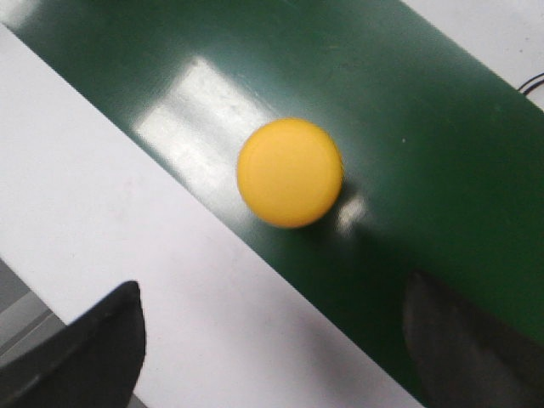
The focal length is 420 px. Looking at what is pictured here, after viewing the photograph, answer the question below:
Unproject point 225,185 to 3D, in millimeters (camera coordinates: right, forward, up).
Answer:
(-24, 226, 5)

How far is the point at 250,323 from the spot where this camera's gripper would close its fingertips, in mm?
188

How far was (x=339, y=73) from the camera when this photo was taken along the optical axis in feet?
0.718

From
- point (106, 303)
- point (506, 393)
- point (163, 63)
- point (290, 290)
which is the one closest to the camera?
point (506, 393)

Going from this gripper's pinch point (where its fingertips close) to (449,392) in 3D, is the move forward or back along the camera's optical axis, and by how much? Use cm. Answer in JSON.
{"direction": "back", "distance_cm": 2.5}

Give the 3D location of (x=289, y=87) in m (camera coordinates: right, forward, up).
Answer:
(0.011, 0.222, 0.057)

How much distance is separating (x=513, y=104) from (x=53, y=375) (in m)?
0.221

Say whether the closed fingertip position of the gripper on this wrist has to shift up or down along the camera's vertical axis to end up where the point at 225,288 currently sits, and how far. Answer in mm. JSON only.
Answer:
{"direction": "down", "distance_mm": 35}

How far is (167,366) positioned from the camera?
30.1 centimetres

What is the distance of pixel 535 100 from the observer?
27.3cm

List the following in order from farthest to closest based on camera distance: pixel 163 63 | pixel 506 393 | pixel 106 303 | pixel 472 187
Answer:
pixel 163 63 > pixel 472 187 > pixel 106 303 > pixel 506 393

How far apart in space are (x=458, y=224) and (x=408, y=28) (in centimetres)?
10.3

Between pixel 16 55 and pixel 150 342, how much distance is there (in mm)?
234

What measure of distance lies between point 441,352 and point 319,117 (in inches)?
5.79

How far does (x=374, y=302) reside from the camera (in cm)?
21.6

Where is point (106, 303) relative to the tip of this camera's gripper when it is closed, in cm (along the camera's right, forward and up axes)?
(-4.0, -2.1, 0.7)

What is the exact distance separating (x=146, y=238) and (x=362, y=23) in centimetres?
20.2

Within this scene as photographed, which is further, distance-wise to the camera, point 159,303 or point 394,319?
point 159,303

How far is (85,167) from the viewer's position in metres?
0.309

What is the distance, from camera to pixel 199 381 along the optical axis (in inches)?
11.74

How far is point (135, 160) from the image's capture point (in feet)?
1.002

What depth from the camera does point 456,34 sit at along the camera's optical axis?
280mm

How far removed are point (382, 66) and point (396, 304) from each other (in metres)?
0.122

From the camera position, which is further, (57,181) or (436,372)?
(57,181)

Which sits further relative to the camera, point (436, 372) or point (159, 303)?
point (159, 303)

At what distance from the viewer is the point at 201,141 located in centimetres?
22.7

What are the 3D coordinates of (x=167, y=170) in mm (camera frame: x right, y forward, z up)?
(-56, 230, 13)
